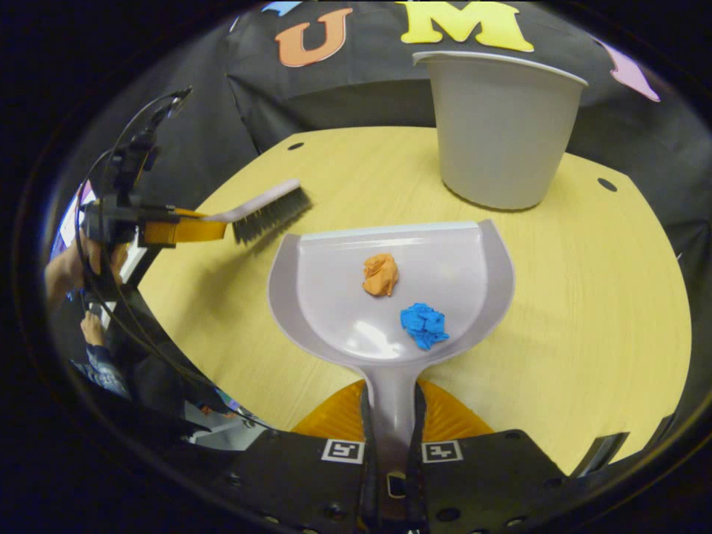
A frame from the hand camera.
Which is at less depth: the spot at column 524, row 302 or the spot at column 282, row 161?
=> The spot at column 524, row 302.
How much further from the camera does the spot at column 282, row 364 appear to be than the dustpan at column 394, row 292? (Unit: mm) A rough figure will do.
=> 44 mm.
Are the camera and the spot at column 500, row 173 separated by more than 500 mm?
=> No.
